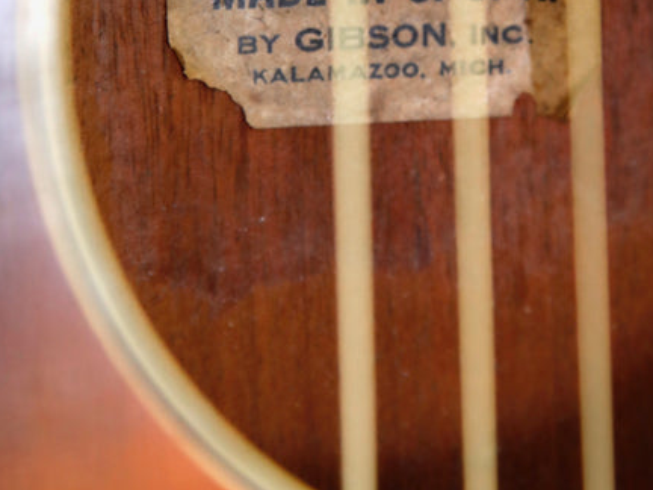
<question>How far does the aged paper label at (399,37) lie from the point of view of this shot (cm)? Reply in plain English.</question>
<answer>Close to 21.9 centimeters.</answer>
